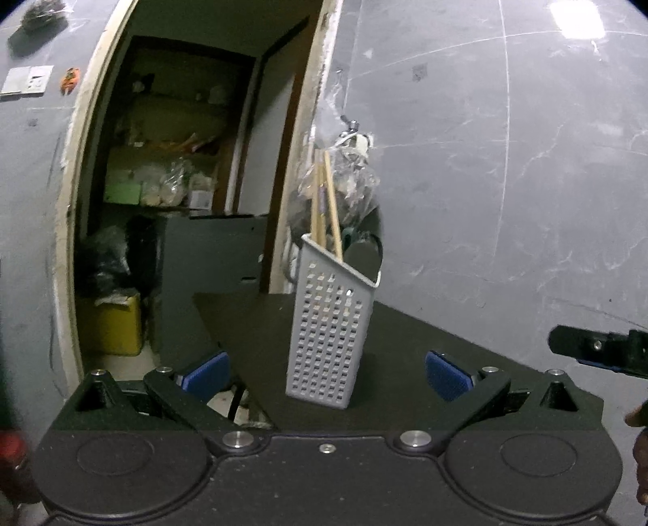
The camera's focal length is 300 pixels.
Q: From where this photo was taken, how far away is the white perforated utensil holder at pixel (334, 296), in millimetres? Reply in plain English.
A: The white perforated utensil holder at pixel (334, 296) lies at roughly 286 millimetres from the camera.
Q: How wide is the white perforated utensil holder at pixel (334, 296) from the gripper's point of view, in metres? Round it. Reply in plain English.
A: For the white perforated utensil holder at pixel (334, 296), the width is 0.07 metres.
